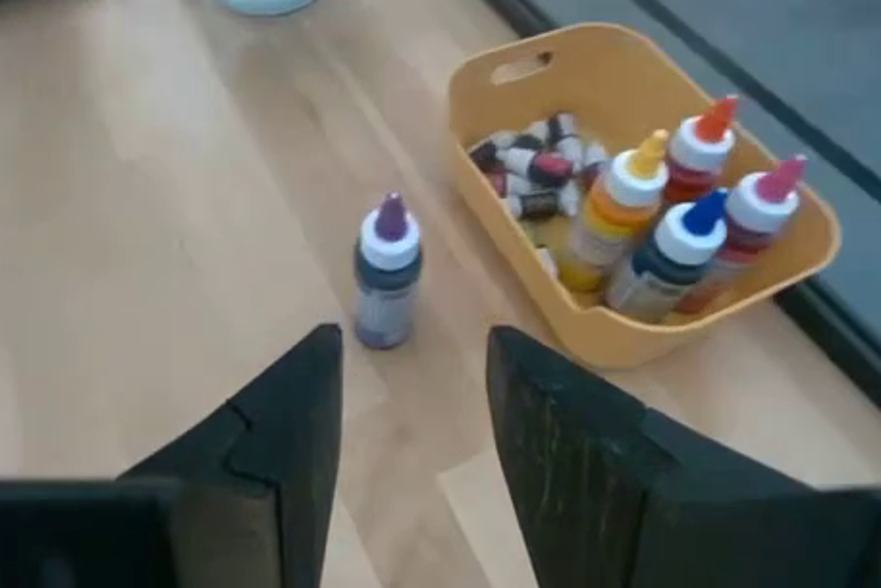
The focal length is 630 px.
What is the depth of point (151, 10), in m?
0.537
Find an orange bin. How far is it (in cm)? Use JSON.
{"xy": [598, 76], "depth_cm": 42.8}
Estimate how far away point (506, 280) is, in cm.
39.1
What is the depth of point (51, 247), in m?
0.402
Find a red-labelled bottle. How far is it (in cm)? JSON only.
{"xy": [762, 205], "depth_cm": 30.4}
